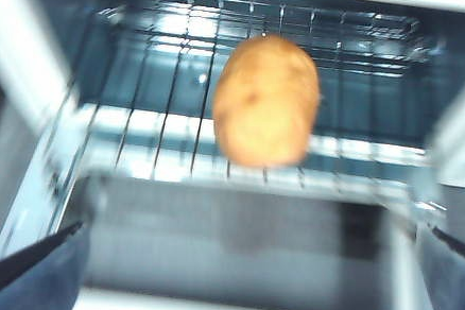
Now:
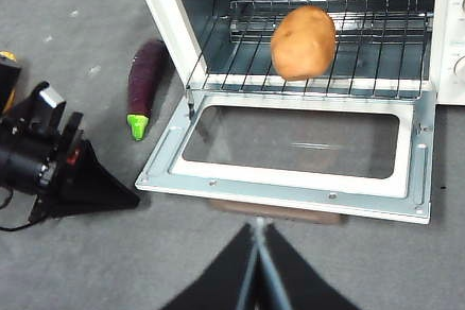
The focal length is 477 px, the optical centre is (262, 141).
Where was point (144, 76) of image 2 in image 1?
out of view
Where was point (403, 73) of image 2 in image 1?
[379, 128]
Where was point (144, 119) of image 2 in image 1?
out of view
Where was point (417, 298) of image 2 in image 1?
out of view
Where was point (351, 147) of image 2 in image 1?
[311, 237]
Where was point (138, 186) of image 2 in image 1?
out of view
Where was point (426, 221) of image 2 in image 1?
out of view
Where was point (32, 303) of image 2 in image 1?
out of view
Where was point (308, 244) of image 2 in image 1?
out of view
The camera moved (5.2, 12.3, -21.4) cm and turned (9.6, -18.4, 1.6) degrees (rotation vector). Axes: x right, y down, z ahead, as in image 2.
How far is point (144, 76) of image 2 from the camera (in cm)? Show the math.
In image 1: out of view, so can't triangulate
Depth ≈ 63.0 cm
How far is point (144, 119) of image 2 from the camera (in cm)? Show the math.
In image 1: out of view, so can't triangulate
Depth ≈ 59.9 cm
